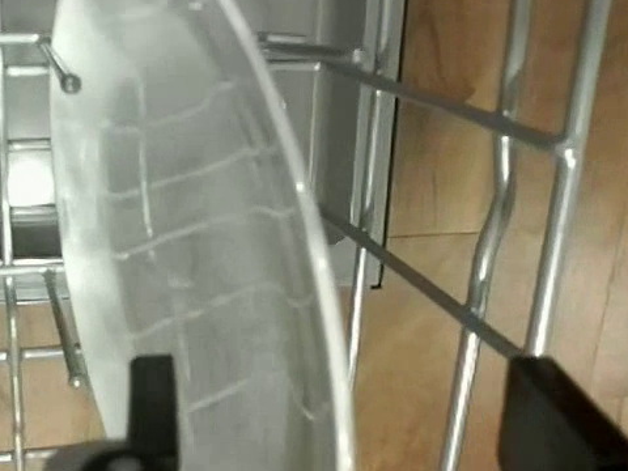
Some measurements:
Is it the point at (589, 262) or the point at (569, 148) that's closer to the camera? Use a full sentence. Of the point at (589, 262) and the point at (569, 148), the one in front from the camera's view is the point at (569, 148).
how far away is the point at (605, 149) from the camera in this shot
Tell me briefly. The depth of the point at (605, 149) is 110.9 centimeters.
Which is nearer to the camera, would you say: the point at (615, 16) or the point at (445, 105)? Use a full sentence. Of the point at (615, 16) and the point at (445, 105), the one in front from the camera's view is the point at (445, 105).
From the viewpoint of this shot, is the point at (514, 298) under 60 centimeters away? No
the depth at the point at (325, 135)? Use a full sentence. Seen from the camera, the point at (325, 135) lies at a depth of 77.1 centimeters.
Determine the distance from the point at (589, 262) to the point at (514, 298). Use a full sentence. The vector from the point at (589, 262) to the point at (514, 298) has a length of 9.5 centimeters.
